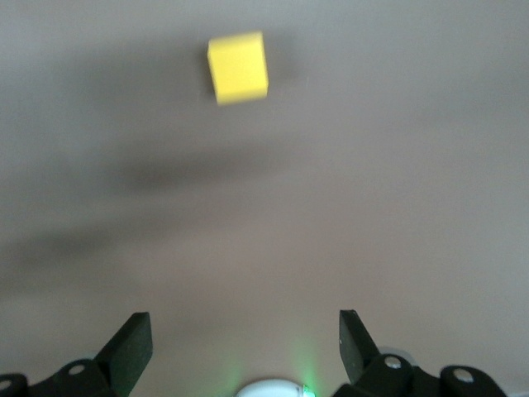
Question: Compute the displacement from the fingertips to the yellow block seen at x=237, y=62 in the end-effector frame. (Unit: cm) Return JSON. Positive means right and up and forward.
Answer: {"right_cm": -1.6, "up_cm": 17.8, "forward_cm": 17.7}

